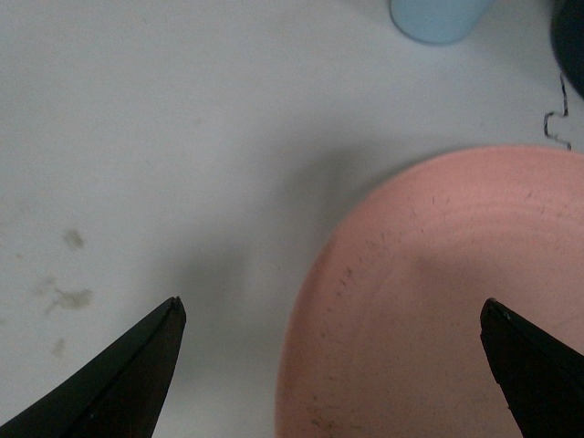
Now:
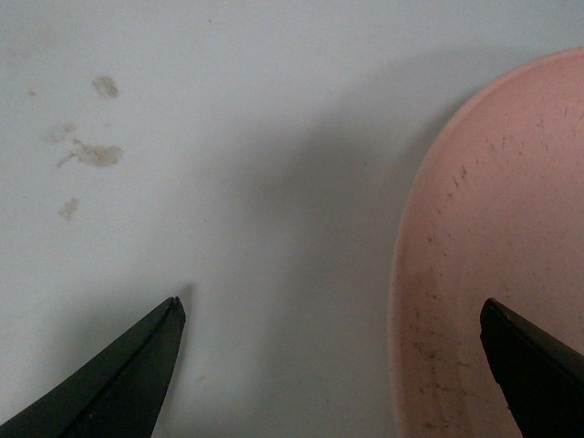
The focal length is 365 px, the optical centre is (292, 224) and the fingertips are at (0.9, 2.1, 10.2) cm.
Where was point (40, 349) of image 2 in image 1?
out of view
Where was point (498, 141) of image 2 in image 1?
[378, 237]
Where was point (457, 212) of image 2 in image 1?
[346, 306]
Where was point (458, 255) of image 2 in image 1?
[350, 339]
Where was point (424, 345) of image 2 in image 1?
[322, 418]
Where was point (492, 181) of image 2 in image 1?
[376, 272]
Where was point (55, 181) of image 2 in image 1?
[45, 327]
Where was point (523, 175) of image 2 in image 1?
[402, 259]
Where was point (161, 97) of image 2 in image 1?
[117, 240]
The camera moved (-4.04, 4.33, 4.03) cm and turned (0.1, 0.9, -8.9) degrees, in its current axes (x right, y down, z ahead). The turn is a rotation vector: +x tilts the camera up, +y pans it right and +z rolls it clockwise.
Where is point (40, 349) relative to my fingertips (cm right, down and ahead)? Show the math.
Same point in image 1: out of view, so can't triangulate
Depth ≈ 10.1 cm
Right of the camera = (x - centre x) · depth / focal length = (40 - 292) · 10.1 / 365 = -7.0 cm
Down from the camera = (y - centre y) · depth / focal length = (349 - 224) · 10.1 / 365 = 3.5 cm
From the fingertips = (right, down, depth) - fingertips = (-7.0, 3.5, 10.1) - (0.9, 2.1, 10.2) = (-7.9, 1.4, -0.1) cm
Would closing now pinch that exact spot? no
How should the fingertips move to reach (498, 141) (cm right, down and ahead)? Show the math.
Same point in image 1: (378, 237)
Lens distortion: small
With the camera's turn undone = (378, 237) rotated by (-0.1, -0.9, 8.9) degrees = (369, 250)
Parallax in x = 369 - 498 = -129 px
Pixels from centre = 369 - 292 = 77 px
Depth = (focal length · move right - pixels from centre · move ahead) / parallax = (365 · (-4.04) - 77 · 4.03) / (-129) = (-1474.6 - 310.31) / (-129) = -1784.91 / (-129) = 13.8 cm
Right of the camera = (x - centre x) · depth / focal length = (498 - 292) · 13.8 / 365 = 7.8 cm
Down from the camera = (y - centre y) · depth / focal length = (141 - 224) · 13.8 / 365 = -3.1 cm
From the fingertips = (right, down, depth) - fingertips = (7.8, -3.1, 13.8) - (0.9, 2.1, 10.2) = (6.9, -5.2, 3.6) cm
Would closing now pinch that exact spot? no
